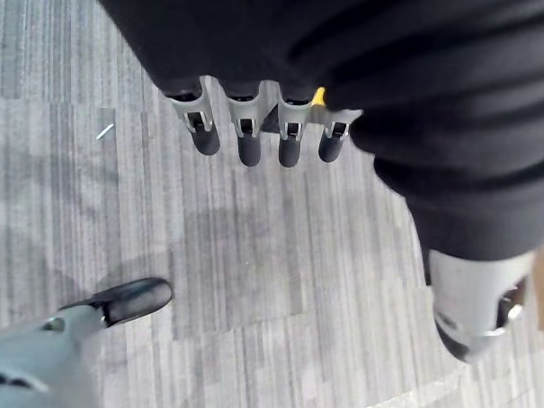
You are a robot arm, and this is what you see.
camera range to the surface at (245, 296) (cm) = 61.4
measured depth of the surface at (417, 224) (cm) = 7.6
dist the surface at (370, 269) to the surface at (169, 306) (cm) = 49.7
Euclidean distance the surface at (521, 364) to the surface at (441, 242) (cm) = 134.4
the surface at (169, 306) depth from viewpoint (cm) = 56.3
camera depth of the surface at (521, 364) (cm) = 94.4
